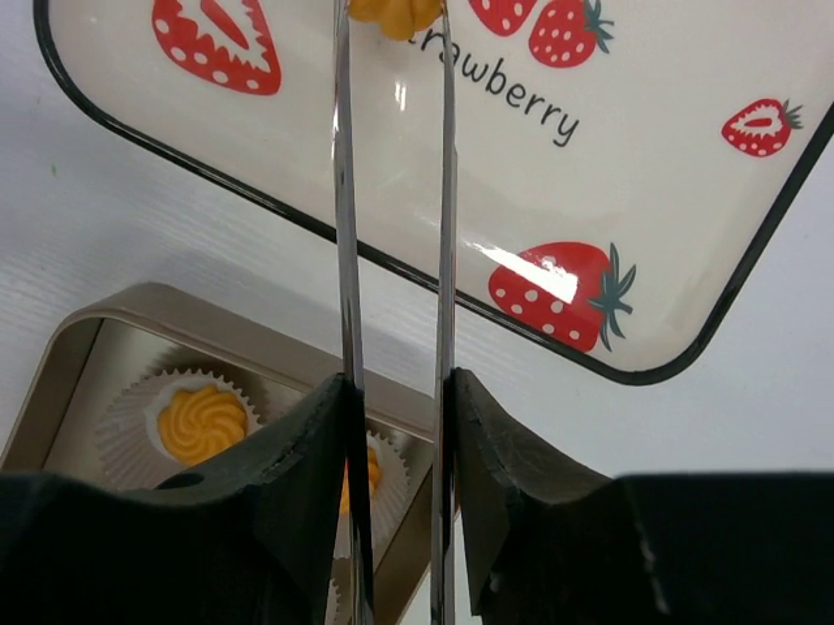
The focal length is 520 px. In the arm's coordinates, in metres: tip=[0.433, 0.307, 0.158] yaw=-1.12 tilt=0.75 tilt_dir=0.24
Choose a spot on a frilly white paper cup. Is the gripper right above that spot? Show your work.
Frilly white paper cup: pixel (137, 461)
Going straight down, the gripper lands at: (365, 321)
Gap right in the image ≈ -0.112 m
Gap up in the image ≈ -0.062 m
Image right, in the arm's axes = (cos(yaw), sin(yaw)) = (cos(-1.12), sin(-1.12)) = (0.436, -0.900)
Image up, in the arm's axes = (-sin(yaw), cos(yaw)) = (0.900, 0.436)
Move = gap right × image right + gap up × image up = -0.112 × (0.436, -0.900) + (-0.062) × (0.900, 0.436) = (-0.105, 0.074) m
Target = tip + move = (0.433, 0.307) + (-0.105, 0.074) = (0.328, 0.381) m
Length of the move = √((-0.105)² + 0.074²) = 0.128 m
Lined up (within 0.02 m)? 0.128 ≥ 0.02, so no
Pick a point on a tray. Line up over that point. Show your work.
Tray: pixel (641, 137)
Going straight down, the gripper lands at: (365, 321)
Gap right in the image ≈ 0.145 m
Gap up in the image ≈ 0.093 m
Image right, in the arm's axes = (cos(yaw), sin(yaw)) = (cos(-1.12), sin(-1.12)) = (0.436, -0.900)
Image up, in the arm's axes = (-sin(yaw), cos(yaw)) = (0.900, 0.436)
Move = gap right × image right + gap up × image up = 0.145 × (0.436, -0.900) + 0.093 × (0.900, 0.436) = (0.147, -0.090) m
Target = tip + move = (0.433, 0.307) + (0.147, -0.090) = (0.580, 0.217) m
Length of the move = √(0.147² + (-0.090)²) = 0.172 m
Already lined up (within 0.02 m)? 0.172 ≥ 0.02, so no
